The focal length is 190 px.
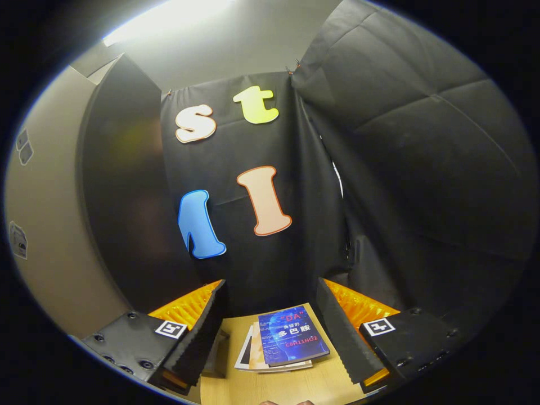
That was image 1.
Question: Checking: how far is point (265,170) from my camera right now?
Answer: 729 mm

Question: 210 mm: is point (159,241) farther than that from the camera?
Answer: yes

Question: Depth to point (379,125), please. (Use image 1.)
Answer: 384 mm

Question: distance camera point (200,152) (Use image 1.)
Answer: 705 mm

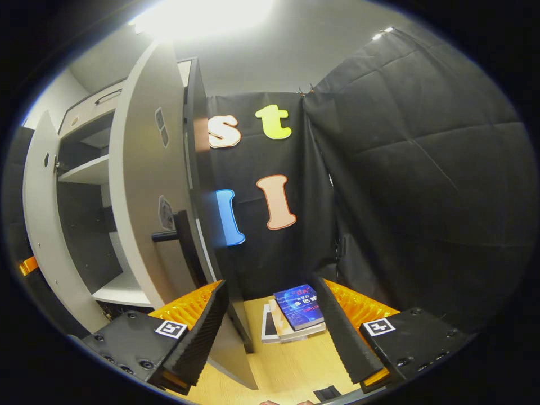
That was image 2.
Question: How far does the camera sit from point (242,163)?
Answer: 887 mm

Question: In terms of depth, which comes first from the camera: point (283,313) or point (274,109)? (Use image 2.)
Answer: point (283,313)

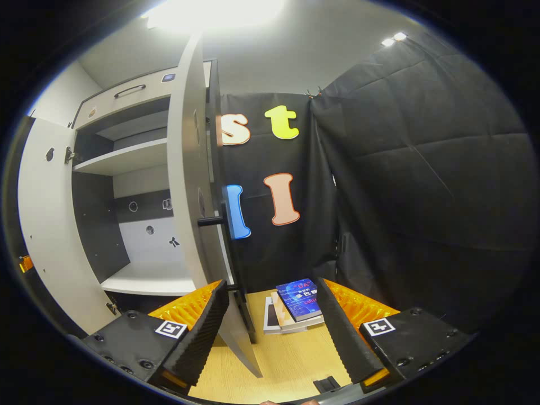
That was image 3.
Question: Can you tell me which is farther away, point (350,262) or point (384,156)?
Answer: point (350,262)

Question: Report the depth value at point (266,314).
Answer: 604 mm

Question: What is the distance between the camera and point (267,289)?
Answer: 924 mm

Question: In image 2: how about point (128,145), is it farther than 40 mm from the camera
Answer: yes

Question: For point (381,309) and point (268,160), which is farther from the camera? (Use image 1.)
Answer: point (268,160)

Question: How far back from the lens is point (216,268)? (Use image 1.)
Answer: 681 mm

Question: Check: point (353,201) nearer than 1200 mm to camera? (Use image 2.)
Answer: yes

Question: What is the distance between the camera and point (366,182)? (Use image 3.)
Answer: 746 mm

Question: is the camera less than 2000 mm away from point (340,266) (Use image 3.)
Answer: yes

